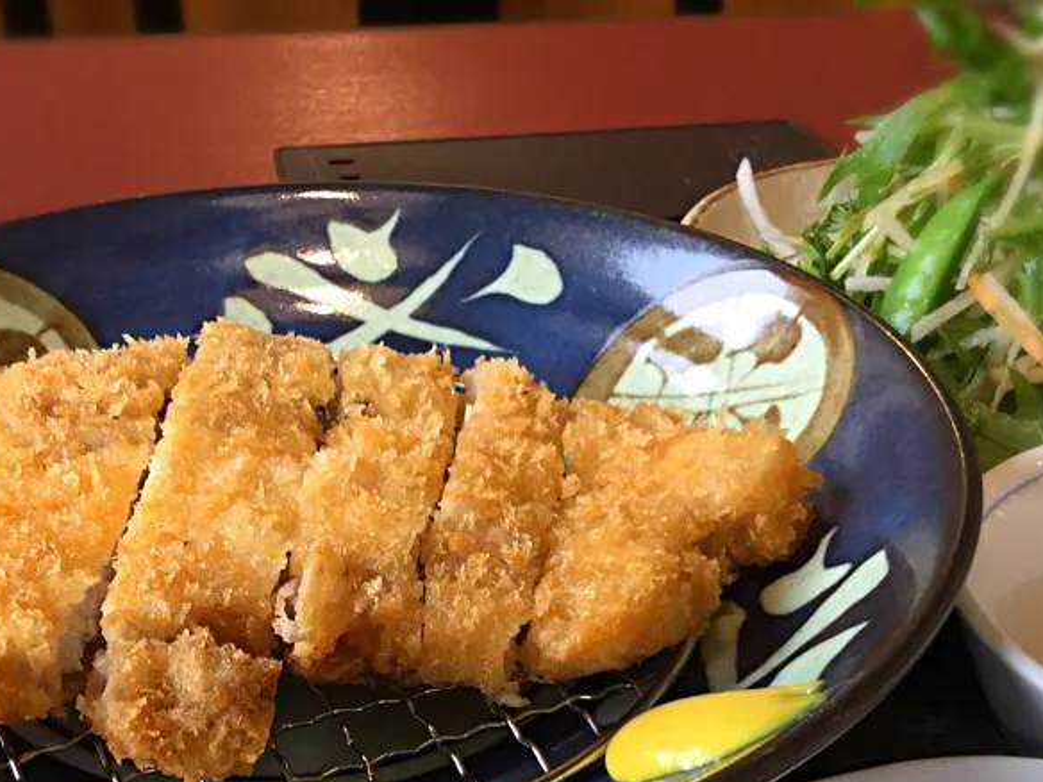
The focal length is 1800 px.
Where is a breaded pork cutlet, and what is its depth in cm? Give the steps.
Pixel: (211, 557)
Edges: (161, 768), (261, 332)
Size in pixels = √((261 − 161)² + (768 − 332)²) = 447 px
Real size ≈ 7.6 cm
Depth = focal length × real size / size in pixels = 1800 × 7.6 / 447 = 30.6 cm
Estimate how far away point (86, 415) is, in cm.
33.3
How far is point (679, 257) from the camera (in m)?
0.362
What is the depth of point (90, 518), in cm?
31.4
